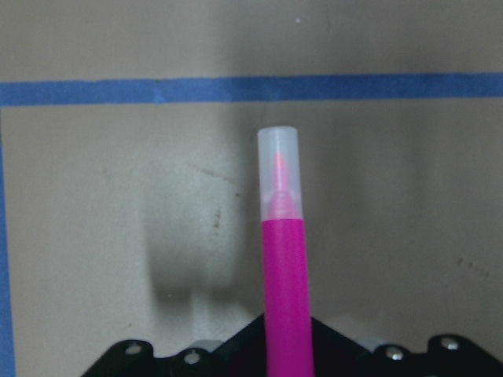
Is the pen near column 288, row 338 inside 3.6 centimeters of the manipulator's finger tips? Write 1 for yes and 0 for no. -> 0
